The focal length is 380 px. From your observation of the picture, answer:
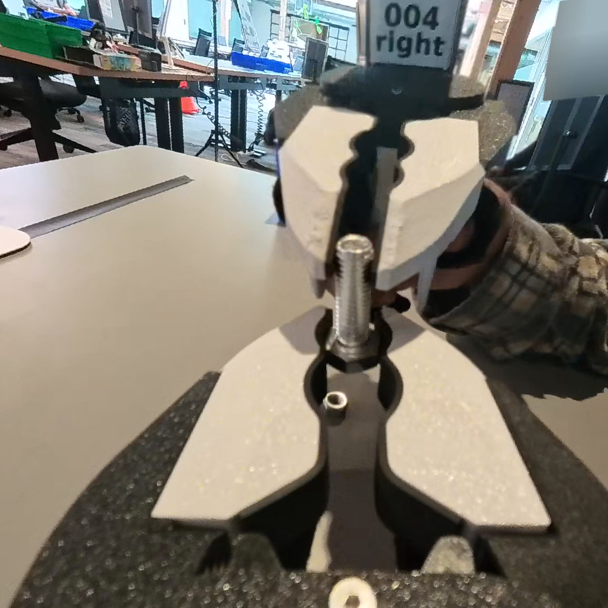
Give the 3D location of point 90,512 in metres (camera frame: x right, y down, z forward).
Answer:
(-0.034, 0.035, 0.066)

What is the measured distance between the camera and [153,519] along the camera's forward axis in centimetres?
6.3

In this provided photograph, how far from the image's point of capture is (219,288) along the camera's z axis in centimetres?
38.6

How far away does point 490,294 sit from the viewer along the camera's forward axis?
252 mm

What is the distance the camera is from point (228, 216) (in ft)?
1.836

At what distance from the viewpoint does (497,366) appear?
32.3 cm

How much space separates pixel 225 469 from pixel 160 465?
0.040 feet

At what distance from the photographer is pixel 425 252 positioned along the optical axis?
0.102m

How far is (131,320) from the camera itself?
1.067 feet

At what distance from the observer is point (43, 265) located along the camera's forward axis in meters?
0.383

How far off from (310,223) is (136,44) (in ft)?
12.856

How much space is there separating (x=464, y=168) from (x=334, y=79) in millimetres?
89

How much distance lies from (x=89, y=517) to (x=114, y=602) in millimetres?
16

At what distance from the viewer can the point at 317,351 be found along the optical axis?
10.2cm

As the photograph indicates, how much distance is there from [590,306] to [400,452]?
30.2cm

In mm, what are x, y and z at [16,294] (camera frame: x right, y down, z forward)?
(-220, -4, 341)

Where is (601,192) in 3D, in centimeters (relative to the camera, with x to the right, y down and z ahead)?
(128.4, -47.6, 153.5)
